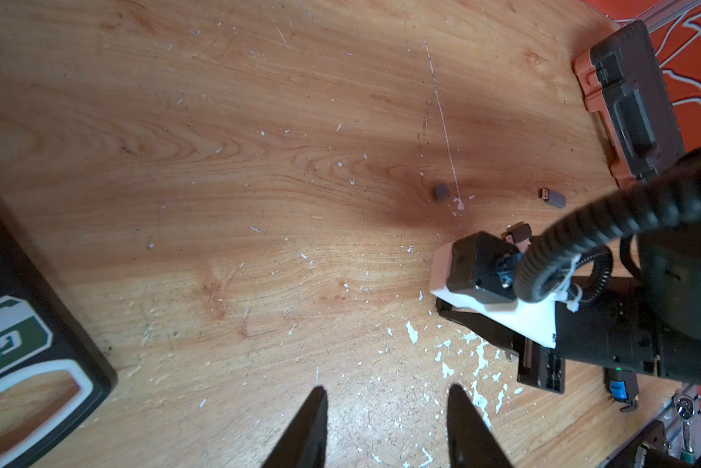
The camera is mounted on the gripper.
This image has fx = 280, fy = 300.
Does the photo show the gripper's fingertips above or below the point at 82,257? Below.
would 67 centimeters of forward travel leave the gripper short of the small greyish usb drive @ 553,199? No.
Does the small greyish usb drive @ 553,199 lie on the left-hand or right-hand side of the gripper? right
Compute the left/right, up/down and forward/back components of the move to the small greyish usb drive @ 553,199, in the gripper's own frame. Right 23.3 centimeters, down 3.9 centimeters and forward 31.2 centimeters.
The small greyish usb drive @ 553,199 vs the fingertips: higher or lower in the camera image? Higher.
